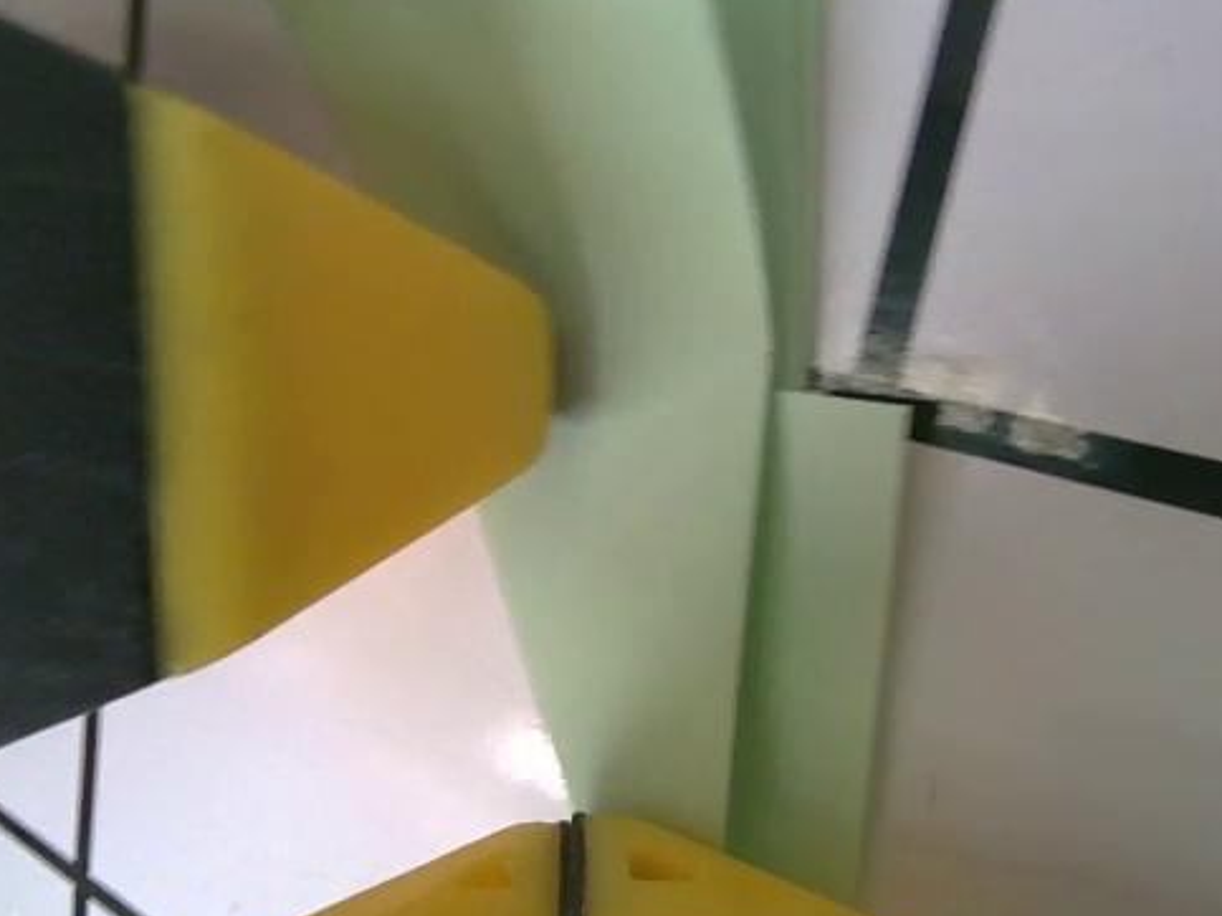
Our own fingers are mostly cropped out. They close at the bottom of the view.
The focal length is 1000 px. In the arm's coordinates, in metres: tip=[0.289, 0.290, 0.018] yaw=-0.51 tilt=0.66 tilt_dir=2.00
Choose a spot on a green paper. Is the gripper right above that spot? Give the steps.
Green paper: at (831, 502)
Going straight down, the gripper lands at: (626, 834)
Error right in the image ≈ 0.022 m
Error up in the image ≈ 0.035 m
Image right, in the arm's axes = (cos(yaw), sin(yaw)) = (cos(-0.51), sin(-0.51)) = (0.873, -0.488)
Image up, in the arm's axes = (-sin(yaw), cos(yaw)) = (0.488, 0.873)
Move = error right × image right + error up × image up = 0.022 × (0.873, -0.488) + 0.035 × (0.488, 0.873) = (0.036, 0.020) m
Target = tip + move = (0.289, 0.290) + (0.036, 0.020) = (0.325, 0.310) m
Distance to move = √(0.036² + 0.020²) = 0.041 m
Lined up (within 0.02 m)? 0.041 ≥ 0.02, so no
